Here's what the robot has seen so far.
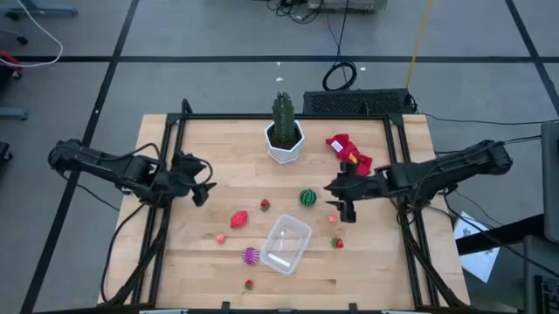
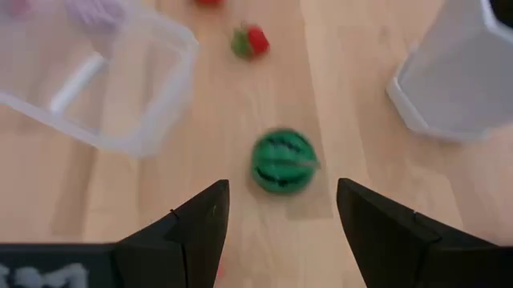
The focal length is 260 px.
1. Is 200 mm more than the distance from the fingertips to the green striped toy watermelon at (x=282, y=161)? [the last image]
yes
